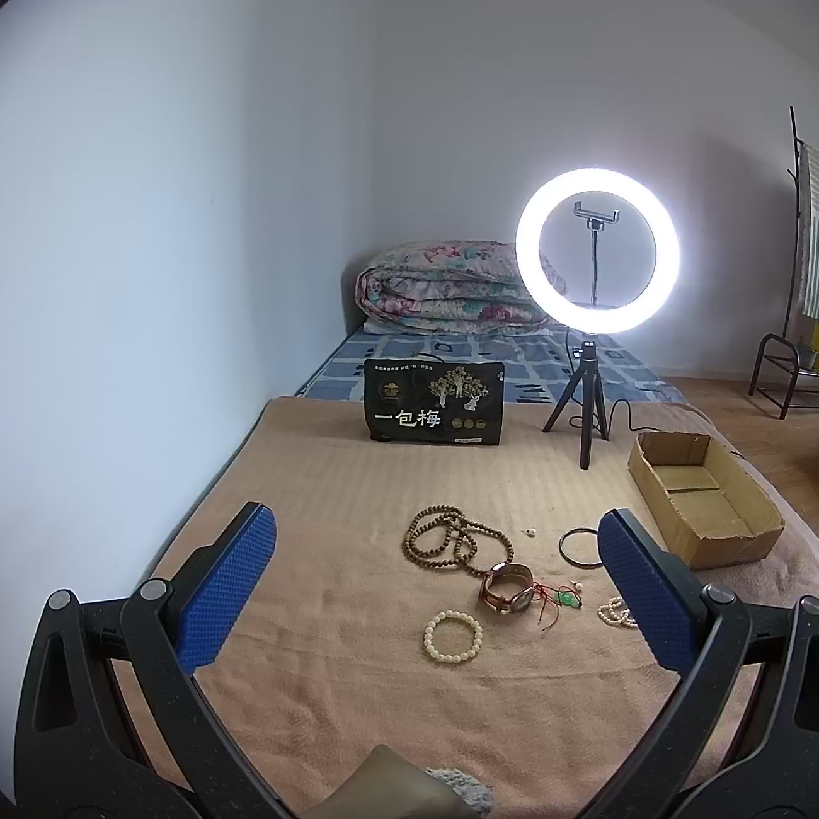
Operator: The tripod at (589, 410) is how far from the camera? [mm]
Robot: 609 millimetres, roughly.
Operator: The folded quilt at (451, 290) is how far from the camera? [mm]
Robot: 1325 millimetres, roughly.
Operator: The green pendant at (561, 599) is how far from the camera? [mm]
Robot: 365 millimetres, roughly.
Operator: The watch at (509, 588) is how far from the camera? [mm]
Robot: 387 millimetres, roughly.
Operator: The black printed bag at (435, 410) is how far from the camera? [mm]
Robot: 659 millimetres, roughly.
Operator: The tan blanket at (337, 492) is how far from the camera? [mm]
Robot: 545 millimetres, roughly.
